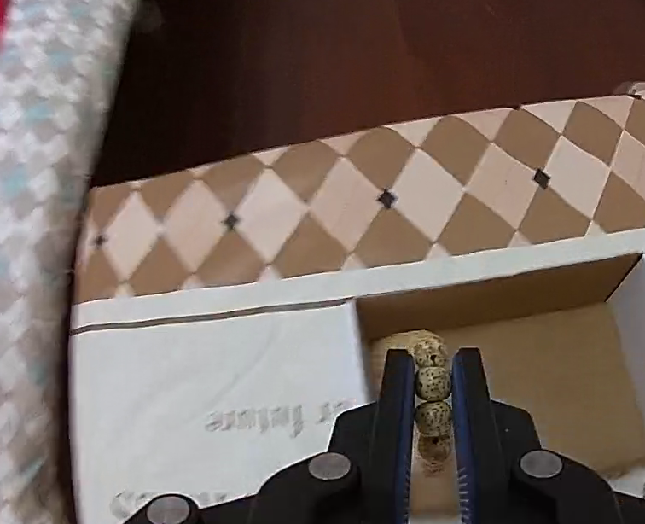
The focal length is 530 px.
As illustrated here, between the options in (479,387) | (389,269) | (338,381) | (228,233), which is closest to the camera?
(479,387)

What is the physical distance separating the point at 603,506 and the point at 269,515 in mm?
47

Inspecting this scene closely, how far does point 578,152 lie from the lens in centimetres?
37.2

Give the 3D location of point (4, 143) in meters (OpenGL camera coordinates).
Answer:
(-0.337, 0.111, -0.462)

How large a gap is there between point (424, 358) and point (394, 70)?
3.272 ft

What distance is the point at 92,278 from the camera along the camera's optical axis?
396 mm

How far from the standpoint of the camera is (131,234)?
40.7cm

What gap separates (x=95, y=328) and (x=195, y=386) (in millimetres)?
100

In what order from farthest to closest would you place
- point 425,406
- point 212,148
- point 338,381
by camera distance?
point 212,148 > point 338,381 > point 425,406

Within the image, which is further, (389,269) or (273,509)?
(389,269)

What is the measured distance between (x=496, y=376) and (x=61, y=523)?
0.38 m

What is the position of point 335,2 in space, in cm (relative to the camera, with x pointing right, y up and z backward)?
(1.2, 62.4, -115.8)

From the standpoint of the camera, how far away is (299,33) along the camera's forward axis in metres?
1.12

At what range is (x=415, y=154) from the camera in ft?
1.29

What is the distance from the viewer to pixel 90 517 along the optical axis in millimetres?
315

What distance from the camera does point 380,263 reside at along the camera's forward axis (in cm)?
36.1

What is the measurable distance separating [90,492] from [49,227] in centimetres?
24.6

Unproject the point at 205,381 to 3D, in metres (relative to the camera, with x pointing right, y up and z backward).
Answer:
(-0.082, -0.081, -0.346)

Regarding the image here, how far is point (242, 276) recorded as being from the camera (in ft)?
1.23

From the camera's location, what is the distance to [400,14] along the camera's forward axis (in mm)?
1106

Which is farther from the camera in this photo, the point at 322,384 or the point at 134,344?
the point at 134,344

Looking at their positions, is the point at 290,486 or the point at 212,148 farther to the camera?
the point at 212,148

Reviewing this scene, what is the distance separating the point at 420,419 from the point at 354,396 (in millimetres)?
203
